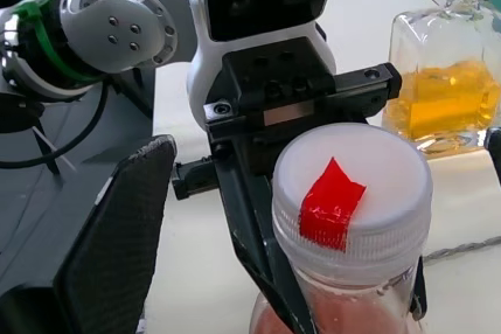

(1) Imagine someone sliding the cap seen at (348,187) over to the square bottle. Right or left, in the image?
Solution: Right
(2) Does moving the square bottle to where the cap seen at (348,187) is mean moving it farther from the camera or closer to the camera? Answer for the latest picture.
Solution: Closer
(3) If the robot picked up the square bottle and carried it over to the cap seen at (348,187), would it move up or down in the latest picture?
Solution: Down
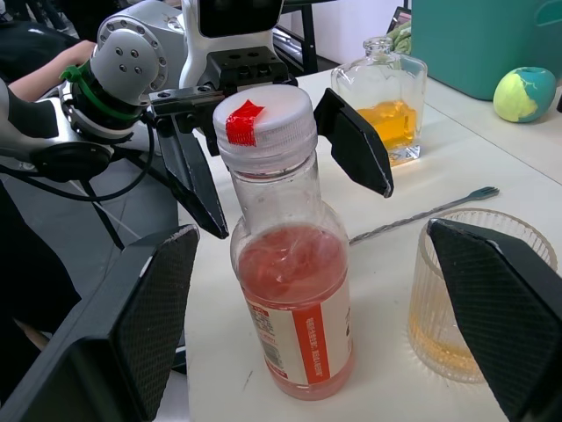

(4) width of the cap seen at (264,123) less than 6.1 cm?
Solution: Yes
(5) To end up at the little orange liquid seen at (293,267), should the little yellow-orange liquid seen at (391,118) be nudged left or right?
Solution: Left
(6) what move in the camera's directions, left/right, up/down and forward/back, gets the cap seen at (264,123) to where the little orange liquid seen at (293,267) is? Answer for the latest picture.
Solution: Right: 1.1 cm, down: 5.7 cm, forward: 4.0 cm
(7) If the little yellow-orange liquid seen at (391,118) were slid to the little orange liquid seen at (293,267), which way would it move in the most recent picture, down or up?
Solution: Down
